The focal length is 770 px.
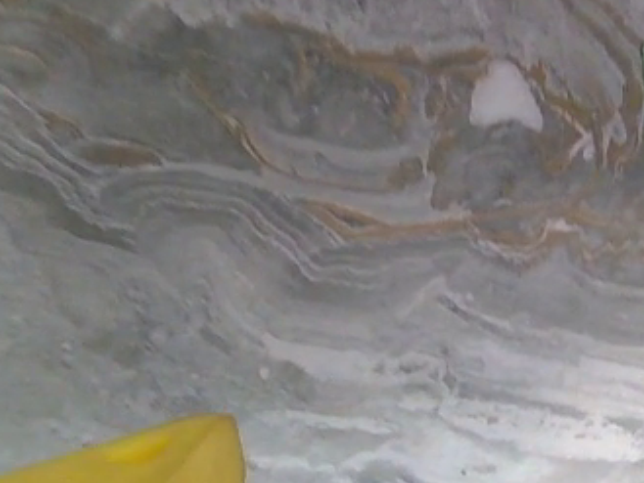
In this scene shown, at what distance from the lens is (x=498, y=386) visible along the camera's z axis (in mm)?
197

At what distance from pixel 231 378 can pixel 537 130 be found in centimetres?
9.8

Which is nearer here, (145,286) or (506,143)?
(145,286)

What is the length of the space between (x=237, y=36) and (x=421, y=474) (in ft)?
0.372

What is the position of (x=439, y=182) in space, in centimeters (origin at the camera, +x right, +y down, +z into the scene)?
(2.9, -1.5, 19.0)

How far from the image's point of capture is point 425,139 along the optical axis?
0.188m

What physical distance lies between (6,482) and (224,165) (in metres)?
0.102

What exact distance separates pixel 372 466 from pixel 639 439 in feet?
0.259

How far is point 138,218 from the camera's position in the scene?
0.172 meters

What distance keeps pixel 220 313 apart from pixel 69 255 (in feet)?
0.109

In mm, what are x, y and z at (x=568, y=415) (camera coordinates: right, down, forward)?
(66, 47, 203)

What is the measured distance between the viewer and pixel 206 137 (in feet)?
0.571

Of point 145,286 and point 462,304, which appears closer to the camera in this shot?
point 145,286

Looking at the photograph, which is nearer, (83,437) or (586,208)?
(83,437)

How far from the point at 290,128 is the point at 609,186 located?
0.091 meters

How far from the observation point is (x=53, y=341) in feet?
0.554

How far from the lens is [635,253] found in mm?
207

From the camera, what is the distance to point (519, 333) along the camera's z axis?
0.198 metres

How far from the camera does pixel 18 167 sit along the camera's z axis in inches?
6.49

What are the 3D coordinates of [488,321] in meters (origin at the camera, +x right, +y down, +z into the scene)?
(0.043, 0.021, 0.195)

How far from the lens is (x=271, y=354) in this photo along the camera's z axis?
0.181 meters
